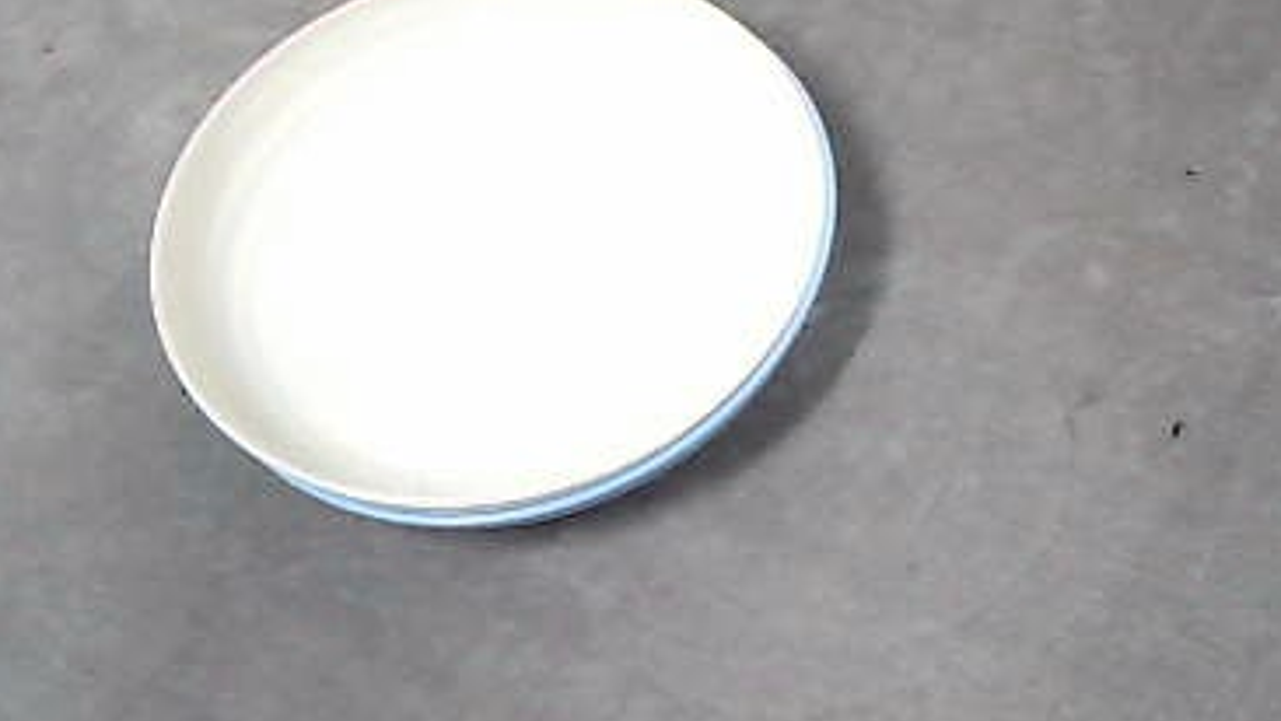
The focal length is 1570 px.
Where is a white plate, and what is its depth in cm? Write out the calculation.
Location: (491, 239)
Opposite edges: (267, 464), (720, 11)
Apparent span = sqrt((720 - 267)^2 + (464 - 11)^2) = 641 px
Actual span: about 19.6 cm
Distance = focal length * actual span / apparent span = 1570 * 19.6 / 641 = 48.0 cm
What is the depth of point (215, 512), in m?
0.48
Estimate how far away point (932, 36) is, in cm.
50.8
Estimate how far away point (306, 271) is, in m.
0.50
